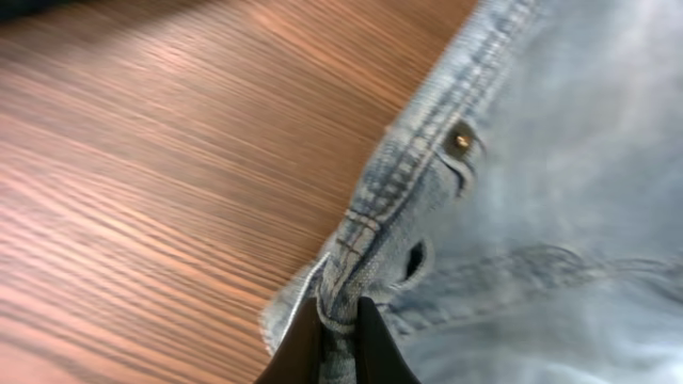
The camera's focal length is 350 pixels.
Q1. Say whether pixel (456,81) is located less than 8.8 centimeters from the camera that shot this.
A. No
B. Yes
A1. A

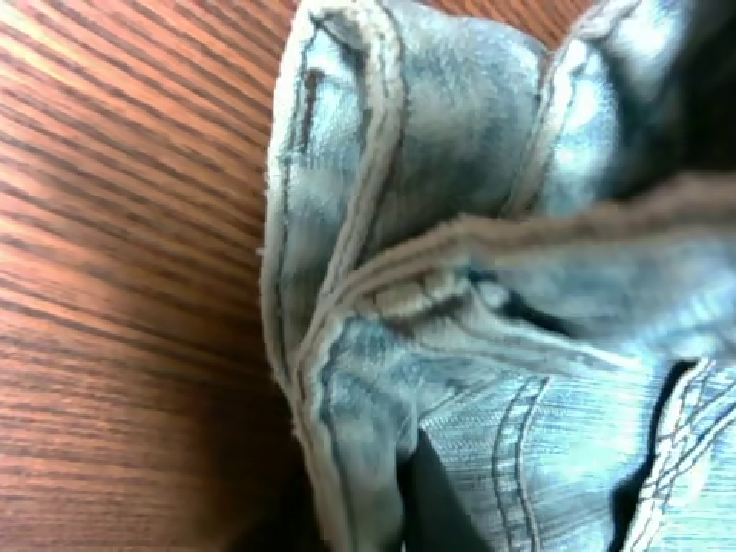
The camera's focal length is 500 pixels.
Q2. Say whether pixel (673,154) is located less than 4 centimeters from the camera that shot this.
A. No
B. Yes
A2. A

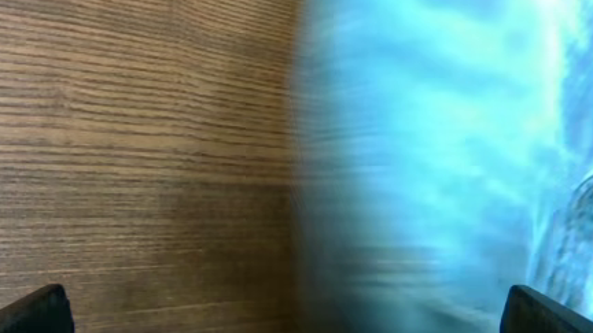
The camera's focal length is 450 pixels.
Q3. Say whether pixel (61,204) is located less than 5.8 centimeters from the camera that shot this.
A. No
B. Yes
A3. A

